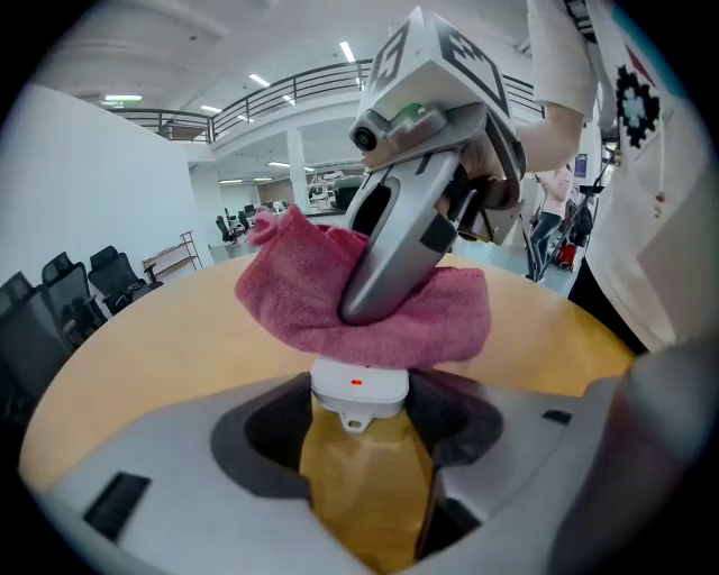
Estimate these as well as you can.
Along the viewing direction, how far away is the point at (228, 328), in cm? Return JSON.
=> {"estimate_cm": 17.6}
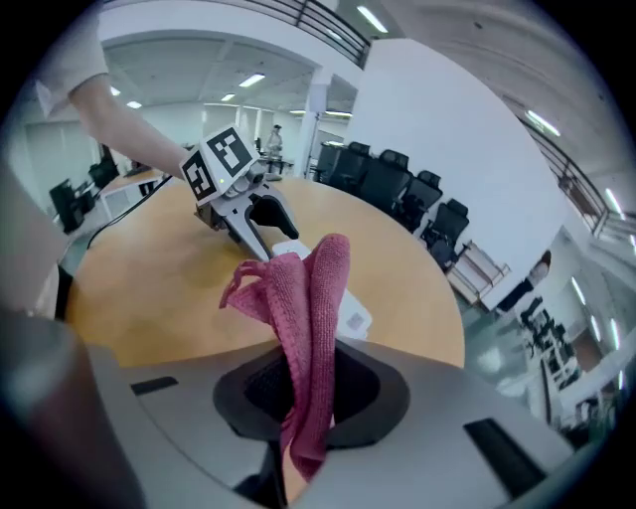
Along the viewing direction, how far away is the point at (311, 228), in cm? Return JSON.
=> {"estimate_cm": 36.6}
